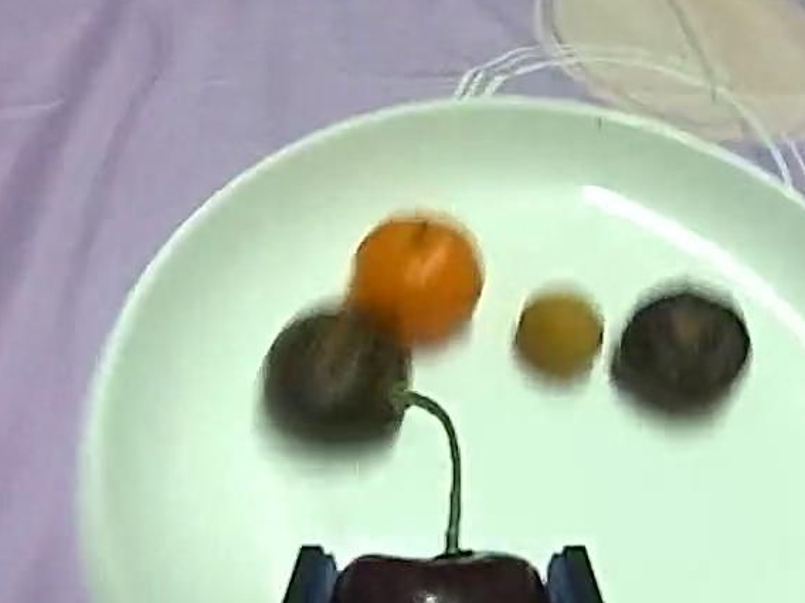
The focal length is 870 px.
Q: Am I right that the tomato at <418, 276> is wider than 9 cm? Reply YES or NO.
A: NO
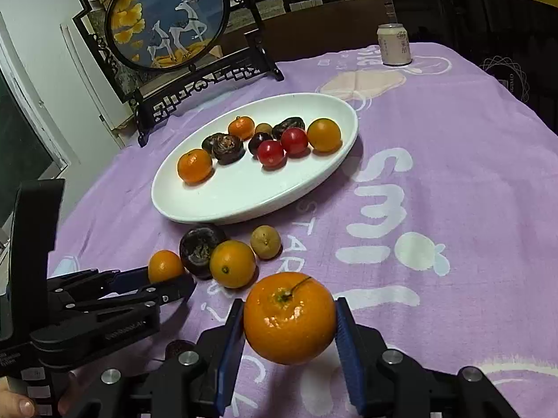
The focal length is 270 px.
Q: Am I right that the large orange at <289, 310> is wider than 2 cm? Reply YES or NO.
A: YES
